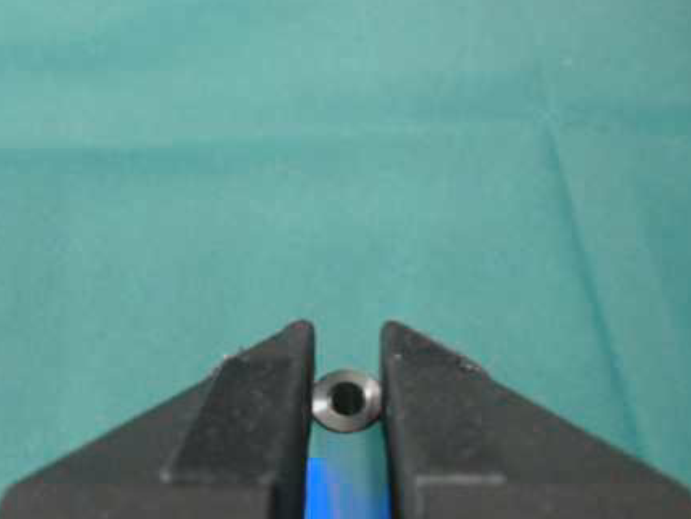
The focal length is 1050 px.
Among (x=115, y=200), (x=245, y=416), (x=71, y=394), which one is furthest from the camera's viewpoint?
(x=115, y=200)

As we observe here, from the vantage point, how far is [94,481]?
0.310 ft

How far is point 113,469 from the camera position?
9.7 cm

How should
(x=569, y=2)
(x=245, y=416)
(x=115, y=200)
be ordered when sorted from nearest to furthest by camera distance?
(x=245, y=416) → (x=115, y=200) → (x=569, y=2)

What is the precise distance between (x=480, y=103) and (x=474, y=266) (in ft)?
0.224

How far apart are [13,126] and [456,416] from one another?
0.872 feet

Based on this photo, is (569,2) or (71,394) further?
(569,2)

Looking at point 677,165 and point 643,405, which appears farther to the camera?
point 677,165

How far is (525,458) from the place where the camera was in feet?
0.330

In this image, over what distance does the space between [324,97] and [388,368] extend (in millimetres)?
230

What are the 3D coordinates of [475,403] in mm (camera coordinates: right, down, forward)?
(15, 16, 116)

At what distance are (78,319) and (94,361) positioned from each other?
0.015m

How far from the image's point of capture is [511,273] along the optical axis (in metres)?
0.312

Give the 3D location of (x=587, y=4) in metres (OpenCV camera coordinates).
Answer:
(0.088, -0.093, 0.386)

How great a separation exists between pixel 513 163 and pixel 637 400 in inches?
3.56

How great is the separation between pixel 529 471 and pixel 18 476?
202 millimetres

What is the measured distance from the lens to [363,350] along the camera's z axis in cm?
29.4

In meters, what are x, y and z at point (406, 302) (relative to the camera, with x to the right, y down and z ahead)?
(0.018, 0.012, 0.304)

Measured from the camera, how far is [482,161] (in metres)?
0.338

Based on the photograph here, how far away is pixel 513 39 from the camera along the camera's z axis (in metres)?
0.373

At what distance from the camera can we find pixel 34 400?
282 millimetres

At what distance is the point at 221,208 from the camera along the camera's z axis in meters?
0.324

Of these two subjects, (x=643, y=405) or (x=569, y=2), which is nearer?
(x=643, y=405)
